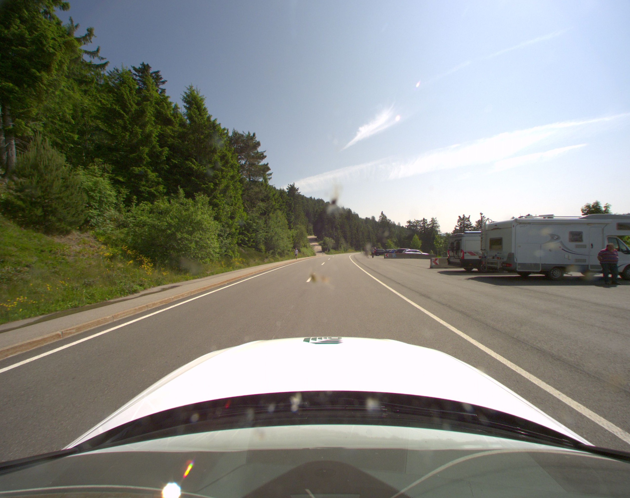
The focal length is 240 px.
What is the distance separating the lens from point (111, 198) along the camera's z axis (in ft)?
41.4

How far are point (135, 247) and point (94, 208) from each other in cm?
264

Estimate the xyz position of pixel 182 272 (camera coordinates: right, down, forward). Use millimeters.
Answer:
(-7752, 1418, 13319)

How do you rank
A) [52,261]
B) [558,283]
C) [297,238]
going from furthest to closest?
[297,238], [558,283], [52,261]

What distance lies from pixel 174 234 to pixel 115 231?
3968 mm

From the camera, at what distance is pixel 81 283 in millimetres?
7937

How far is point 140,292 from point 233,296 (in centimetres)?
416

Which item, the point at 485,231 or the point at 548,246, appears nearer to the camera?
the point at 548,246

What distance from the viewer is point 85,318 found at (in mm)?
5121

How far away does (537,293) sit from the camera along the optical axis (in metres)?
7.85

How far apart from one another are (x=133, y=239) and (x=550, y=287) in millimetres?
19200

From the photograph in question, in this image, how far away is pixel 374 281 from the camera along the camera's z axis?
36.2 ft

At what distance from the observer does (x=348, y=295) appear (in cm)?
768

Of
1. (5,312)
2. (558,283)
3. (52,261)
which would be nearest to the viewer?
(5,312)

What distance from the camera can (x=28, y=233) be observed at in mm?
8591

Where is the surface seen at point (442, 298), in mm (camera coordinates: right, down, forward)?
(3729, 1518, 7131)

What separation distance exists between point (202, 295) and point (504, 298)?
31.7ft

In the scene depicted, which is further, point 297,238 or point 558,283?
point 297,238

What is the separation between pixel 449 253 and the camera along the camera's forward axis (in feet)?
53.7

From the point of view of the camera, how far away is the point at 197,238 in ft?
43.4

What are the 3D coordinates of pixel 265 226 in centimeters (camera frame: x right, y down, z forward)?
(-832, -320, 3611)

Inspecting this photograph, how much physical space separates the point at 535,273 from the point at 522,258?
117 centimetres

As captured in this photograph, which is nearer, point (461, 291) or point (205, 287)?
point (461, 291)
